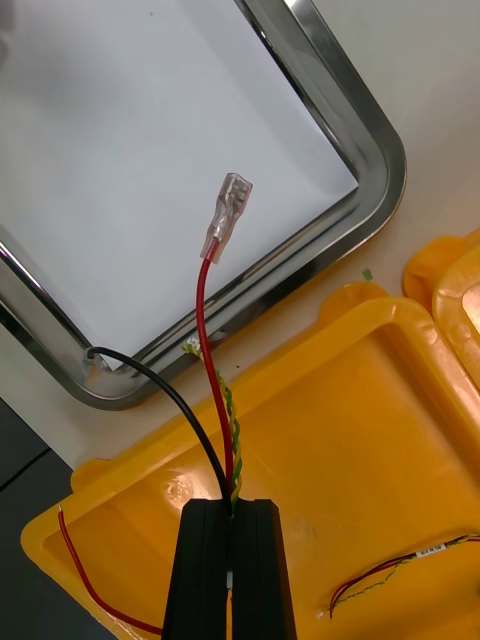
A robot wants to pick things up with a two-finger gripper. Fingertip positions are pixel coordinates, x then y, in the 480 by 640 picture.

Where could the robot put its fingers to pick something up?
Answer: [[62, 395], [225, 364]]

